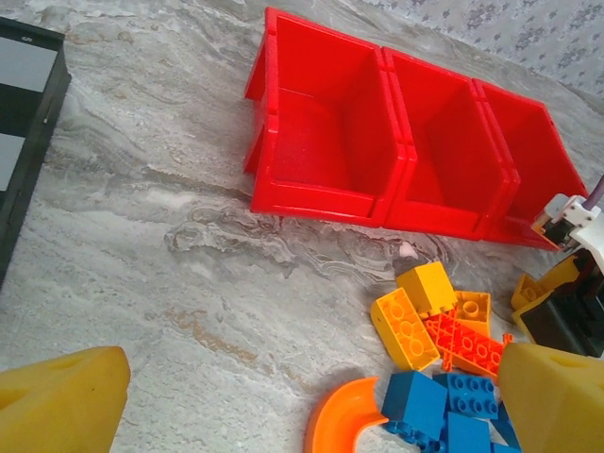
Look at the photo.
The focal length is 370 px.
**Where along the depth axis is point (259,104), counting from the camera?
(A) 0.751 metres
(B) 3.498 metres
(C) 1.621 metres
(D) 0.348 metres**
D

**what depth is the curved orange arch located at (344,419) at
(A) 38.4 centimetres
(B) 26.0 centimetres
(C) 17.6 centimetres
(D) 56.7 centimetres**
B

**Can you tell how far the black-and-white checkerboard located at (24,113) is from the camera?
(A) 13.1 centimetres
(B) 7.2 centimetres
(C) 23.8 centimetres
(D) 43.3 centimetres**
C

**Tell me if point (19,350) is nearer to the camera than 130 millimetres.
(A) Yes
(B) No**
B

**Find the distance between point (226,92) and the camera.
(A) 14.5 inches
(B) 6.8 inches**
A

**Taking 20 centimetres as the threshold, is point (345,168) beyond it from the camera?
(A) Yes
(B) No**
A

